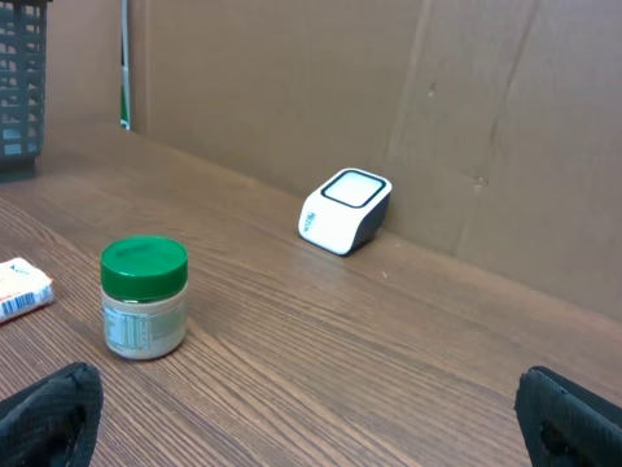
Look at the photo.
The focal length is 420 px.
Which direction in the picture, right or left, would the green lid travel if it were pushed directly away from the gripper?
Left
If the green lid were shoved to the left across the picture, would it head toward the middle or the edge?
The edge
